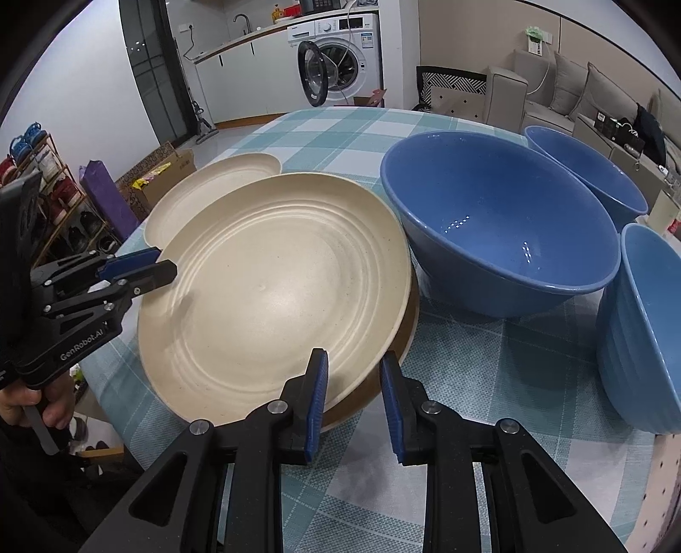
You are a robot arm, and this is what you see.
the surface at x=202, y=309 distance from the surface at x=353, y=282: 0.116 meters.
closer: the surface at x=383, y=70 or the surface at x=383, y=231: The surface at x=383, y=231.
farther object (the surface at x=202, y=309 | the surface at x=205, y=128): The surface at x=205, y=128.
